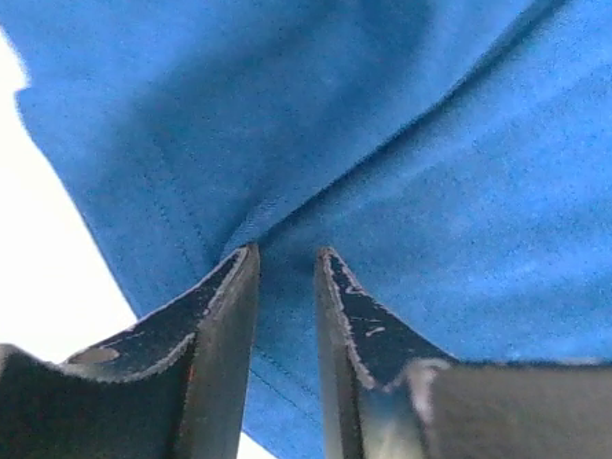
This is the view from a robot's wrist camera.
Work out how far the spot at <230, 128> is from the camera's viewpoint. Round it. About 6 inches
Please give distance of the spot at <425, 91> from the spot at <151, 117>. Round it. About 3 inches
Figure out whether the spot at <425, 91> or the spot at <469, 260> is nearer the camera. The spot at <425, 91>
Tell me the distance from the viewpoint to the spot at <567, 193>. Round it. About 6 inches
